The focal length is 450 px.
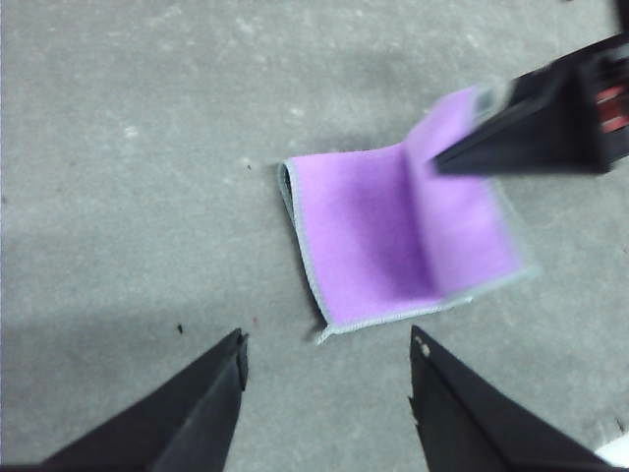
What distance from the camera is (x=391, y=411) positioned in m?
0.284

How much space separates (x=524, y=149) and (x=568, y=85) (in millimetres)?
35

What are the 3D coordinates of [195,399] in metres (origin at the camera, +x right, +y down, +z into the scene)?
(-0.026, 0.032, 0.087)

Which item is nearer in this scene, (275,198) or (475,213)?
(475,213)

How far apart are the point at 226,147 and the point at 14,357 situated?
0.594 ft

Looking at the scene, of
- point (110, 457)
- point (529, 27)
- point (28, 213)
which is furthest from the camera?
point (529, 27)

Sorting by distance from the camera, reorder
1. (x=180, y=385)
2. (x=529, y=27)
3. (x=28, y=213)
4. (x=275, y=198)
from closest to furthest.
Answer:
(x=180, y=385) < (x=28, y=213) < (x=275, y=198) < (x=529, y=27)

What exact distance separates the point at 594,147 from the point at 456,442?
17.6 centimetres

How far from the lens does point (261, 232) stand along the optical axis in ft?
1.006

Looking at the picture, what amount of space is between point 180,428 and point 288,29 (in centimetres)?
38.6

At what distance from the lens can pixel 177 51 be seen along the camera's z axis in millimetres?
348

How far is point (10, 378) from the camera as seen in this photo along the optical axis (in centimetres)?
22.6

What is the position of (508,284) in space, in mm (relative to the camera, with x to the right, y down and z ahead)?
(146, 40, 360)

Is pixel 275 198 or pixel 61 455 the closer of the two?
pixel 61 455

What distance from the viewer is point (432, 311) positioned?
0.323m

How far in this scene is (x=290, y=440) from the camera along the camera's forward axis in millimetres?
258

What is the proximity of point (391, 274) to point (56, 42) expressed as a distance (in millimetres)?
289

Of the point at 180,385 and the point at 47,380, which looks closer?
the point at 180,385

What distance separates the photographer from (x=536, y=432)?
3.06 inches

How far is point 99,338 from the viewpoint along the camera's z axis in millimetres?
247

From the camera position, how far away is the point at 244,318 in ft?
0.911

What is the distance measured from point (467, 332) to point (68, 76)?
1.096 feet

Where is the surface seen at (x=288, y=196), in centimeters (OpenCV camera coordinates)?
(-2.8, -2.8, 32.4)
